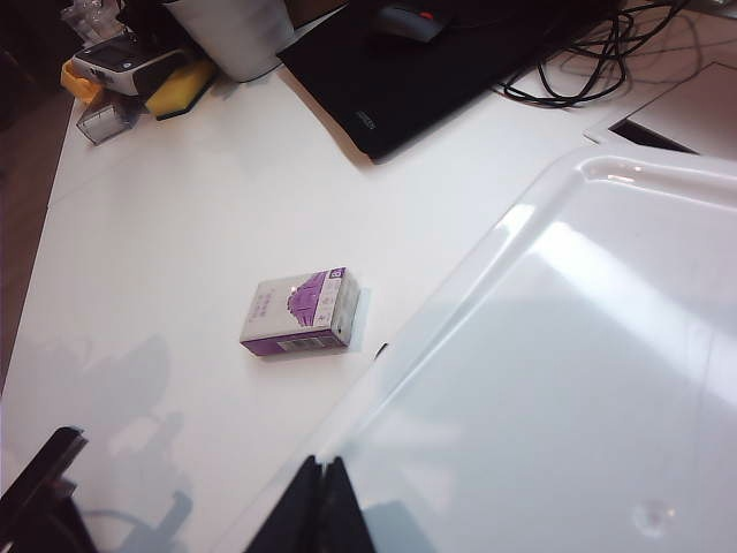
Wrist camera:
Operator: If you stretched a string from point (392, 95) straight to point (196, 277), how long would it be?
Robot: About 25.6cm, straight-line.
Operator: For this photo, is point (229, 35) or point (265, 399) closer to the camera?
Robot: Point (265, 399), it seems.
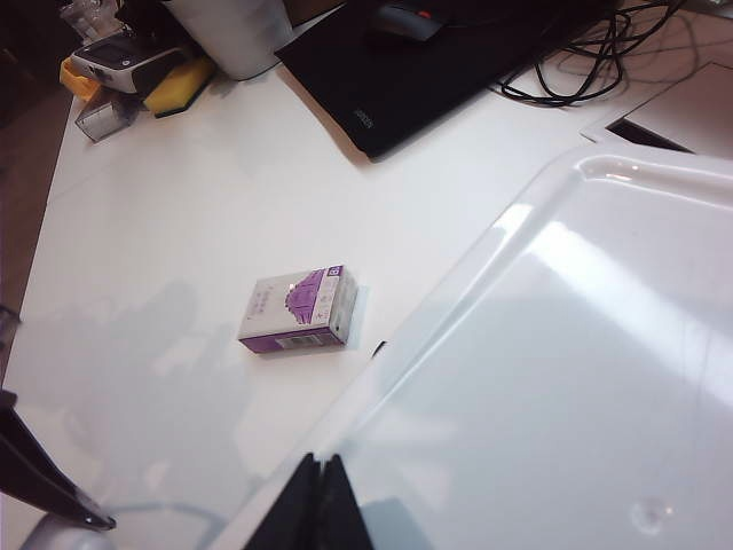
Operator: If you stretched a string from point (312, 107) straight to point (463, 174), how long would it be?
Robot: About 26.9cm, straight-line.
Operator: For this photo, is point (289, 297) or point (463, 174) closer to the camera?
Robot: Point (289, 297), it seems.
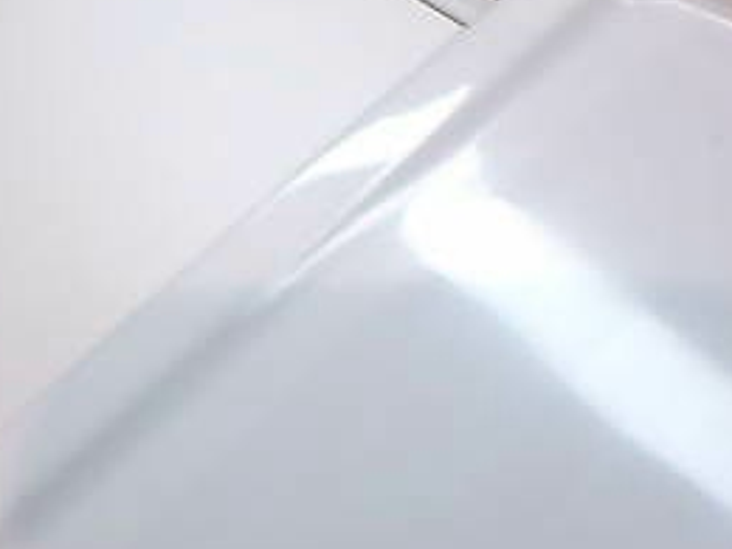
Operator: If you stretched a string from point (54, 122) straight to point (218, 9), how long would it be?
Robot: About 6.7cm, straight-line.
